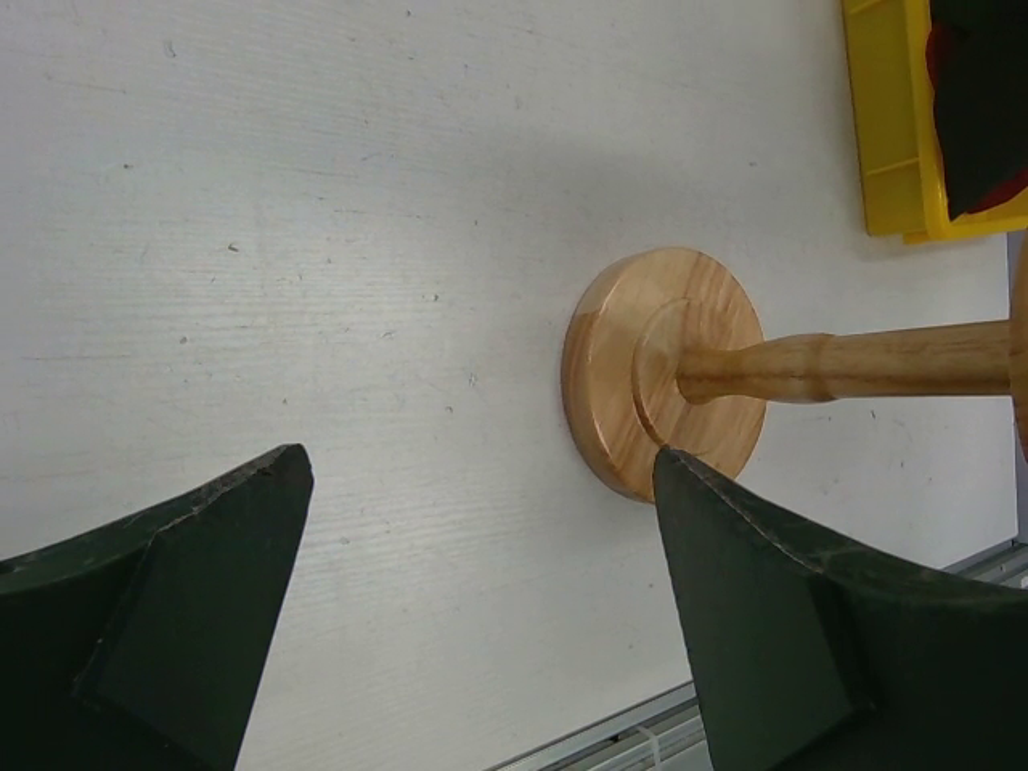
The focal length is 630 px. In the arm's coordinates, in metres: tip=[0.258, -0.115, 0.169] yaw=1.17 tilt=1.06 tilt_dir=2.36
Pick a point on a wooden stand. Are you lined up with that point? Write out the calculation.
Wooden stand: pixel (669, 360)
Where the gripper would land if lowered straight down: (303, 448)
Error right in the picture ≈ 0.193 m
Error up in the picture ≈ 0.047 m
Picture right, in the arm's axes = (cos(yaw), sin(yaw)) = (cos(1.17), sin(1.17)) = (0.390, 0.921)
Picture up, in the arm's axes = (-sin(yaw), cos(yaw)) = (-0.921, 0.390)
Move = error right · picture right + error up · picture up = 0.193 · (0.390, 0.921) + 0.047 · (-0.921, 0.390) = (0.032, 0.196) m
Goal = tip + move = (0.258, -0.115) + (0.032, 0.196) = (0.290, 0.081) m
Length of the move = √(0.032² + 0.196²) = 0.199 m
Lined up (within 0.02 m)? 0.199 ≥ 0.02, so no
